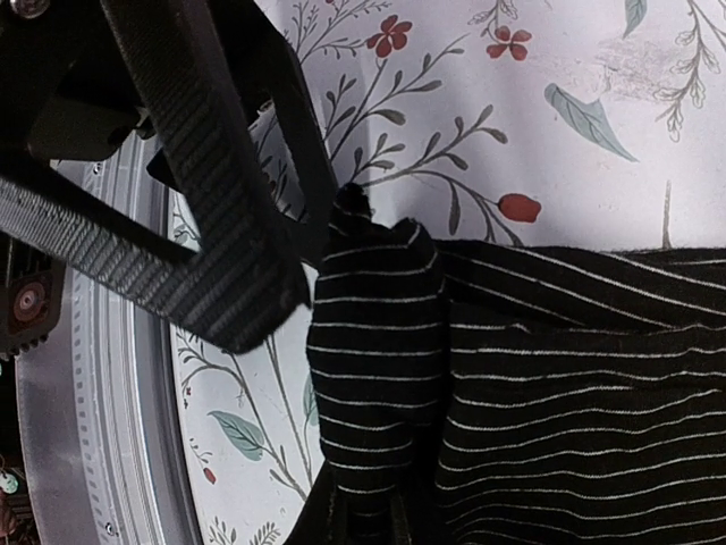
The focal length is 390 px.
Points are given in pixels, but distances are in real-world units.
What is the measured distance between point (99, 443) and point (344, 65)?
0.273 meters

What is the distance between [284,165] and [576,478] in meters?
0.137

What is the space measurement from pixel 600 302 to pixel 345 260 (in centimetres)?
5.9

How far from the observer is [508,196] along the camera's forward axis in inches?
3.74

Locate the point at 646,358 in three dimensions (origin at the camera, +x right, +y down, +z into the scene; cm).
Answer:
(6.2, 1.9, 6.8)

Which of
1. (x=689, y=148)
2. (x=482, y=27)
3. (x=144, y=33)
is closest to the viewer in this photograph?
(x=144, y=33)

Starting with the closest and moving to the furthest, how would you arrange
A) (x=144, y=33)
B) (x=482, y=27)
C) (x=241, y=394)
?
1. (x=144, y=33)
2. (x=482, y=27)
3. (x=241, y=394)

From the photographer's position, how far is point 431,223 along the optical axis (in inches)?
4.15

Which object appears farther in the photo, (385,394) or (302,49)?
(302,49)

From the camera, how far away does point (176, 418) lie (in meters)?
0.187

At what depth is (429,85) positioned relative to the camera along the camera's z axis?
0.112 metres

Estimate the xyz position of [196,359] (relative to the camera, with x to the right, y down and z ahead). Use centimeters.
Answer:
(-7.2, 3.9, 15.3)

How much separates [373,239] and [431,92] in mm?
59

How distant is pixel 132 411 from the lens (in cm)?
18.4

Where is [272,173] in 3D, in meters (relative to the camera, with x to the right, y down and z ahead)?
(-0.036, -0.037, 0.144)

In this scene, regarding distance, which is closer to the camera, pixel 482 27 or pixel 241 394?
pixel 482 27

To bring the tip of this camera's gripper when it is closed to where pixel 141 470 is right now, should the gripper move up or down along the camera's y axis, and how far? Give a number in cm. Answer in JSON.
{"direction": "down", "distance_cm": 6.2}

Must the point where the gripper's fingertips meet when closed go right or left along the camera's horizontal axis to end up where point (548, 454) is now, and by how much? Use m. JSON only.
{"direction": "right", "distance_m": 0.041}

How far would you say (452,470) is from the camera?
0.262 feet

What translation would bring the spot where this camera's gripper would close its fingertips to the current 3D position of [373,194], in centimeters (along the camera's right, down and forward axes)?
(0.1, -7.5, 2.4)

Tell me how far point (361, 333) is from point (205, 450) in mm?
113

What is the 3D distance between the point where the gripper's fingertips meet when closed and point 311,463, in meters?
0.030

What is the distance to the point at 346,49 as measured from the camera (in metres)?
0.134

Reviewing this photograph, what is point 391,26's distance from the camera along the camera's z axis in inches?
4.89

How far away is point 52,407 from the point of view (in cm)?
28.0

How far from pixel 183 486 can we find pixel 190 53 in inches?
8.58

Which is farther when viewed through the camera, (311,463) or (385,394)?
(311,463)
